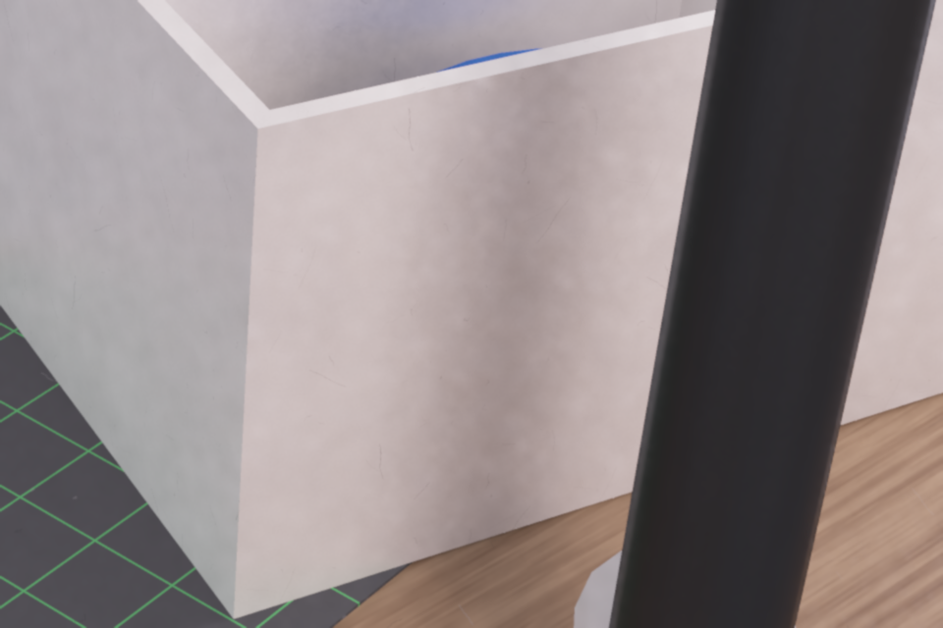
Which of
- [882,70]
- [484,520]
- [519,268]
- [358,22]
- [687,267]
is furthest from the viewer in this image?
[358,22]

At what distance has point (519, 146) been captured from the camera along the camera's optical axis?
98.0 centimetres

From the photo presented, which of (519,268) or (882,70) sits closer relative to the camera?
(882,70)

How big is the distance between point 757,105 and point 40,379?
531 millimetres

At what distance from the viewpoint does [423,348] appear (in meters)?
1.011

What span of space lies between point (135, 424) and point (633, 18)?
0.380 meters

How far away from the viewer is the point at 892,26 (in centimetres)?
67.4

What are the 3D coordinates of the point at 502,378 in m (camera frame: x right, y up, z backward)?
(0.012, -0.025, -1.043)

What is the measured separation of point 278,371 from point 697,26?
19.9cm

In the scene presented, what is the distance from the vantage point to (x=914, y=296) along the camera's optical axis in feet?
3.775

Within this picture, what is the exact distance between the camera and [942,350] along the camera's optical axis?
3.879 ft

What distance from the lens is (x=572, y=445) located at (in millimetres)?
1087

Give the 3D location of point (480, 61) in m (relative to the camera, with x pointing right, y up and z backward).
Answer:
(0.004, 0.118, -1.267)

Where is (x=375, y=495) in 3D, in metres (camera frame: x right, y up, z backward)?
(-0.037, -0.069, -1.042)

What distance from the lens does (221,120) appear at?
936 mm

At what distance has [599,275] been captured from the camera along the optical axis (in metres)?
1.040

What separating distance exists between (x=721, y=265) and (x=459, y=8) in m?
0.569

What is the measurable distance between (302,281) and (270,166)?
0.177ft

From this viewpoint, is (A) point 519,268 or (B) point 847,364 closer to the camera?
(B) point 847,364

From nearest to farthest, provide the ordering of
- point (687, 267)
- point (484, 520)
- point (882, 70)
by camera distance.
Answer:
point (882, 70), point (687, 267), point (484, 520)

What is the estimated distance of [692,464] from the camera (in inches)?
29.83

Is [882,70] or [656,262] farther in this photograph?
[656,262]

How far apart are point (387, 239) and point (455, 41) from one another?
0.325m
